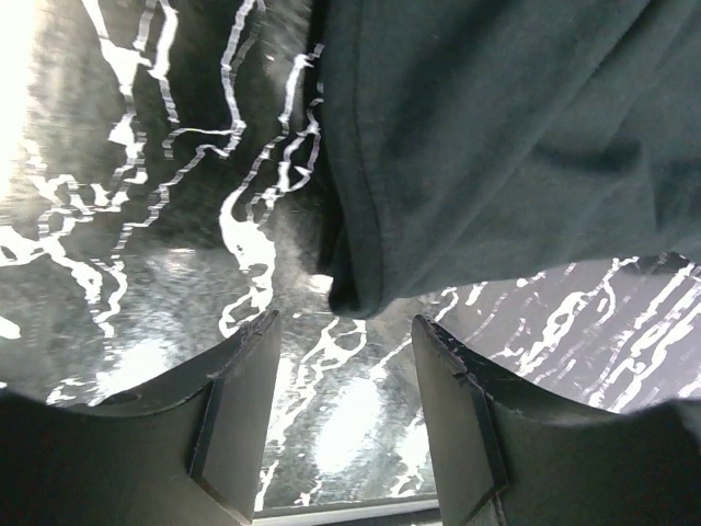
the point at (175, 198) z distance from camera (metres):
0.143
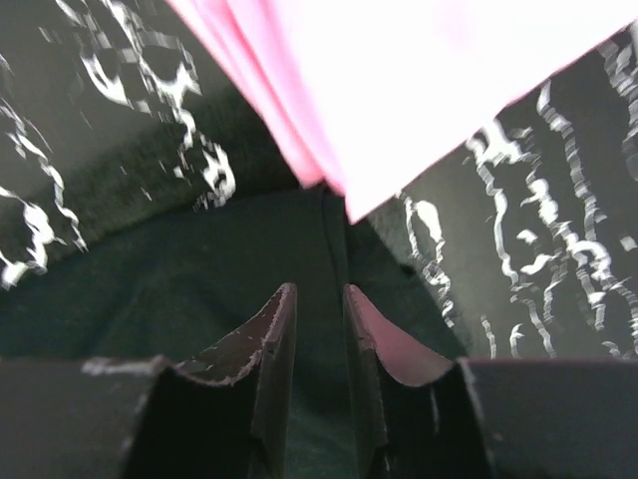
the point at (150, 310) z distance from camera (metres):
0.234
